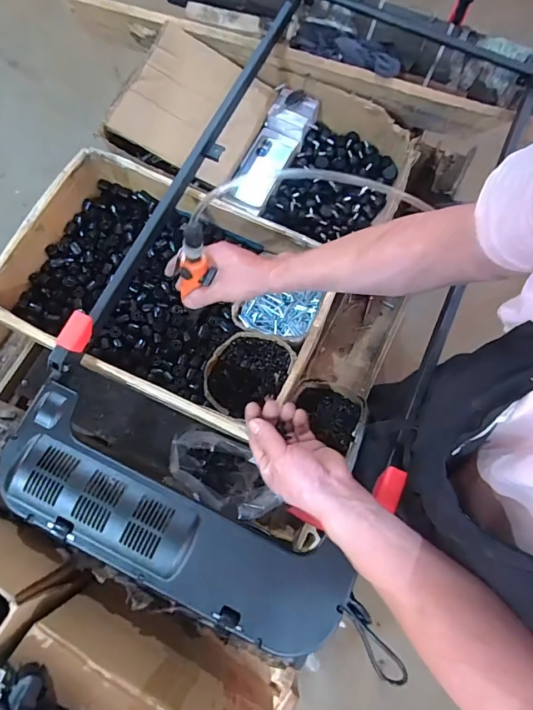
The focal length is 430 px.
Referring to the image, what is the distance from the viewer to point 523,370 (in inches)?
13.08

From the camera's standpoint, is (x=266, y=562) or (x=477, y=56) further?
(x=477, y=56)

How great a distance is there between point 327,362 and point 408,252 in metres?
0.409

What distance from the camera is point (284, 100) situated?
2.807 feet

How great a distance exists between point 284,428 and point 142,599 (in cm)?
29.6

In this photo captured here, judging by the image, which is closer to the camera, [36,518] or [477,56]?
[36,518]

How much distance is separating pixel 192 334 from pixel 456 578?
0.547 metres

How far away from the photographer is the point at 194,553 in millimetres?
545

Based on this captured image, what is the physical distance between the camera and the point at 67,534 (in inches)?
21.28

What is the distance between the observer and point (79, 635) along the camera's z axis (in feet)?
1.717

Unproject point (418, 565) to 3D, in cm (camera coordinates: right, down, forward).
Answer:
(15.1, 20.9, 43.8)

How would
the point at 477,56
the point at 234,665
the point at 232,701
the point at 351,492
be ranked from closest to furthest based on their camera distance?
the point at 351,492 < the point at 232,701 < the point at 234,665 < the point at 477,56

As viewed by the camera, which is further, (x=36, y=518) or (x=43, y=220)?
(x=43, y=220)

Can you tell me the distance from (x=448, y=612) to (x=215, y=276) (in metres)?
0.456

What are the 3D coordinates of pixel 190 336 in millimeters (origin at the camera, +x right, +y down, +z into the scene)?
(-141, -35, 787)

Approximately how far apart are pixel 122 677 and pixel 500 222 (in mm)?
625

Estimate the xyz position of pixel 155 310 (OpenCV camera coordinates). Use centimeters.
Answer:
(-20.8, -8.4, 79.9)

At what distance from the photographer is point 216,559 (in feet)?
1.788

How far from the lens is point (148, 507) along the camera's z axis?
21.73 inches

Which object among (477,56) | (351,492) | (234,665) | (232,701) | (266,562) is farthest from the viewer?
(477,56)

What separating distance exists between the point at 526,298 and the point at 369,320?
1.849 ft

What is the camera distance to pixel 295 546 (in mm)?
778

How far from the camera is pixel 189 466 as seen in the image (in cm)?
78.6
